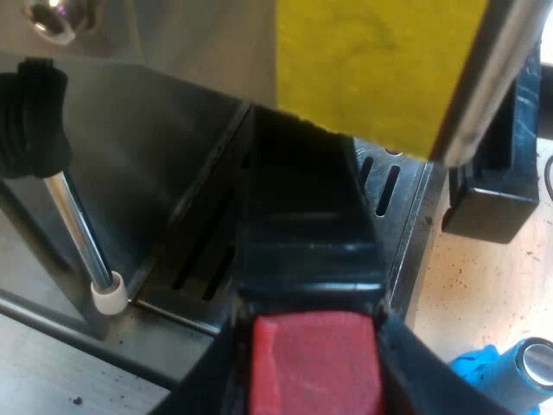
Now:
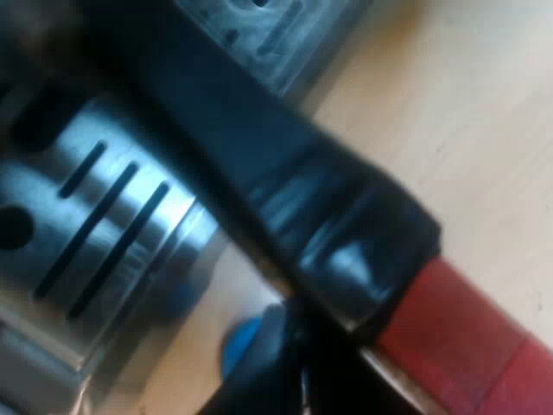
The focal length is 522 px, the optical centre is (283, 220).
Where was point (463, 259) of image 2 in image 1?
out of view
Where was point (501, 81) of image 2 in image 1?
out of view
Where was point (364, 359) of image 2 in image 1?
on the gripper
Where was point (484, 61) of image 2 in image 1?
out of view
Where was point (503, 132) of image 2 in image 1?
out of view
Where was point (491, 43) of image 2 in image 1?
out of view
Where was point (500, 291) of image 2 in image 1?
out of view
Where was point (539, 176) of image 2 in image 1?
out of view
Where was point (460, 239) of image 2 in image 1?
out of view
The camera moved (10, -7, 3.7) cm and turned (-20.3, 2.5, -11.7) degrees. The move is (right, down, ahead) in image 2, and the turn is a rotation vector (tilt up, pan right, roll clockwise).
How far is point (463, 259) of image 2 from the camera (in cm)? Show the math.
Match in image 1: out of view, so can't triangulate
Depth: about 30.0 cm
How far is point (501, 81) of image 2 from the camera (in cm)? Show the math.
Match in image 1: out of view, so can't triangulate
Depth: about 32.9 cm
